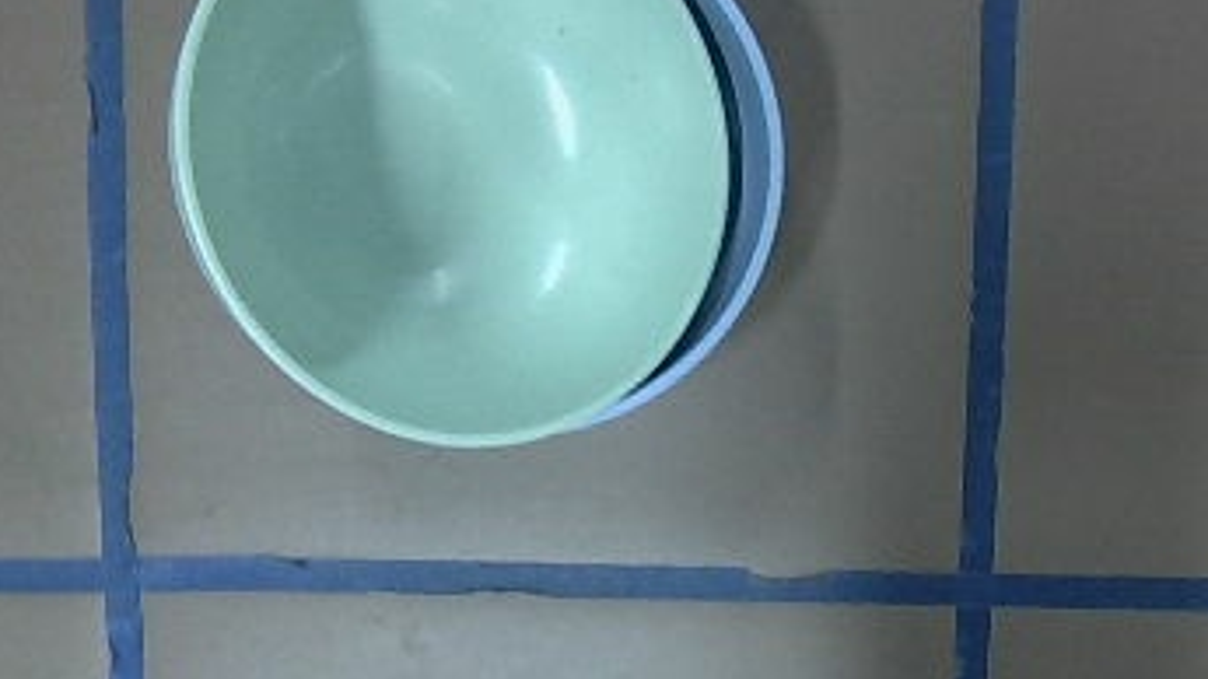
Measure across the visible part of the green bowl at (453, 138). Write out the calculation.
Real size ~ 13.1 cm
Opposite edges: (173, 145), (726, 145)
Size in pixels = 726 - 173 = 553 px
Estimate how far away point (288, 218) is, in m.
0.407
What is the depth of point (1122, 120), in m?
0.448
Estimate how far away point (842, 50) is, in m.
0.444
